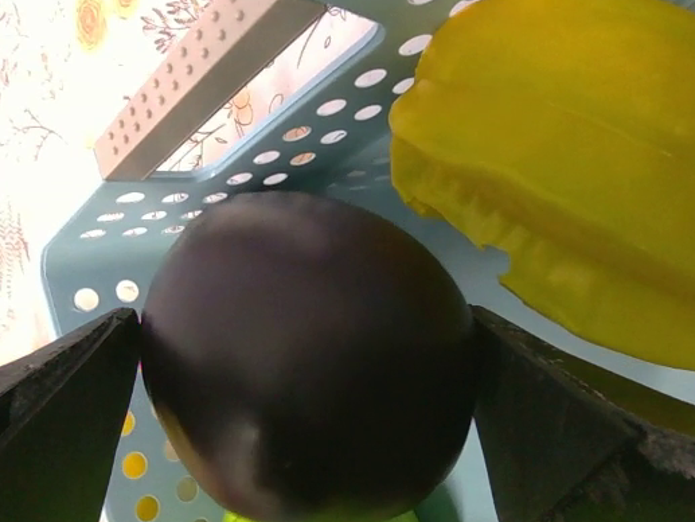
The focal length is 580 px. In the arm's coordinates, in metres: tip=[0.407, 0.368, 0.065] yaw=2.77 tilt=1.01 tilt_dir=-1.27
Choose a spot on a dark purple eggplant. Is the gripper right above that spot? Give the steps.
Dark purple eggplant: pixel (313, 358)
Where the gripper would land: (298, 321)
Offset right in the image ≈ 0.036 m
Offset up in the image ≈ 0.007 m (as if seen from straight overhead; perspective puts the point's pixel below the landing spot)
Image right, in the arm's axes = (cos(yaw), sin(yaw)) = (cos(2.77), sin(2.77)) = (-0.932, 0.363)
Image up, in the arm's axes = (-sin(yaw), cos(yaw)) = (-0.363, -0.932)
Move = offset right × image right + offset up × image up = 0.036 × (-0.932, 0.363) + 0.007 × (-0.363, -0.932) = (-0.036, 0.007) m
Target = tip + move = (0.407, 0.368) + (-0.036, 0.007) = (0.371, 0.375) m
Distance to move = √((-0.036)² + 0.007²) = 0.037 m
Lined up (within 0.02 m)? 0.037 ≥ 0.02, so no
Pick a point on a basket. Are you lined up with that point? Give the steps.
Basket: pixel (309, 150)
Where the gripper would land: (298, 321)
Offset right in the image ≈ -0.021 m
Offset up in the image ≈ 0.045 m
Image right, in the arm's axes = (cos(yaw), sin(yaw)) = (cos(2.77), sin(2.77)) = (-0.932, 0.363)
Image up, in the arm's axes = (-sin(yaw), cos(yaw)) = (-0.363, -0.932)
Move = offset right × image right + offset up × image up = -0.021 × (-0.932, 0.363) + 0.045 × (-0.363, -0.932) = (0.003, -0.050) m
Target = tip + move = (0.407, 0.368) + (0.003, -0.050) = (0.410, 0.318) m
Distance to move = √(0.003² + (-0.050)²) = 0.050 m
Lined up (within 0.02 m)? 0.050 ≥ 0.02, so no
